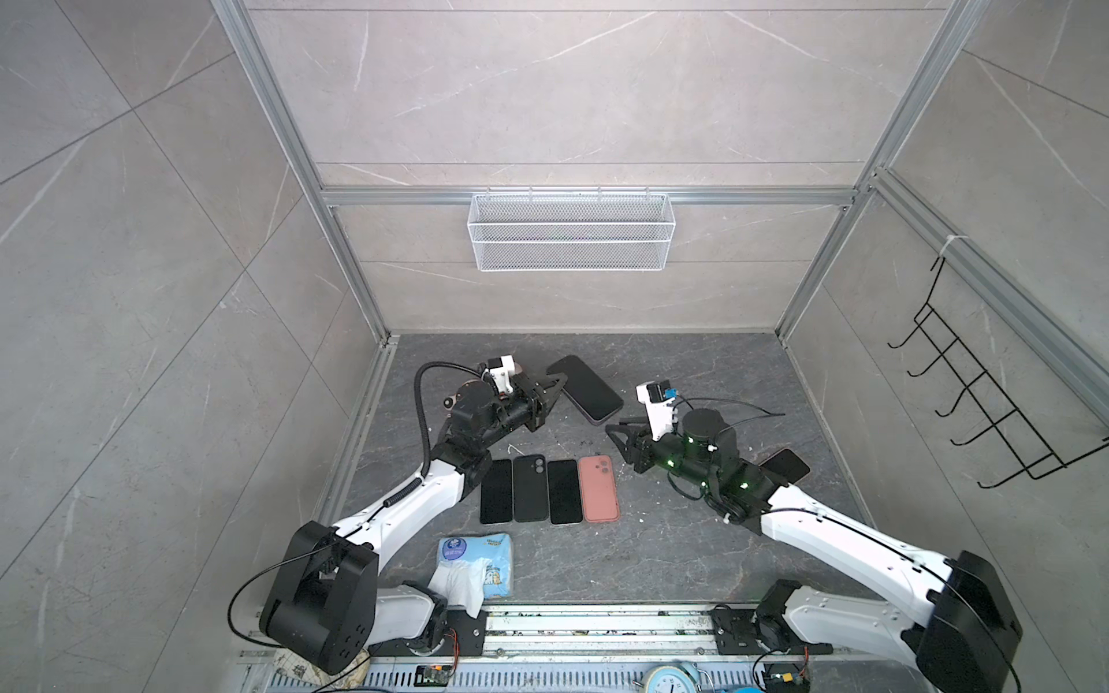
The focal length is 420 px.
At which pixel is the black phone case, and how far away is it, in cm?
(530, 472), 95.1 cm
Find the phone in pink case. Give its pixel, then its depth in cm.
(565, 499), 90.1 cm
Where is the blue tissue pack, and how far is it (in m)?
(497, 548), 0.794 m
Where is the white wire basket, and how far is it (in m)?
(561, 239), 0.956 m
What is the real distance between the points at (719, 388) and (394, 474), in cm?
82.9
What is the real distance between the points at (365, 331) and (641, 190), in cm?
84.0
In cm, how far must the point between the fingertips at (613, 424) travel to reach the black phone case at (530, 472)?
28.3
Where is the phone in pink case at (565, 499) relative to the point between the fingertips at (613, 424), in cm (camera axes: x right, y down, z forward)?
-8.7, 17.8, 13.8
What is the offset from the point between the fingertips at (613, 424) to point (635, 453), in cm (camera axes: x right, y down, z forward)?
2.4, 3.3, -9.7
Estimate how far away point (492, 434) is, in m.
0.675
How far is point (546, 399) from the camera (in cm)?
71.4
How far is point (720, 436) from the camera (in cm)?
56.4
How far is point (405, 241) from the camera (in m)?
1.041
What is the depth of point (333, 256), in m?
1.023
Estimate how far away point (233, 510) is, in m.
0.718
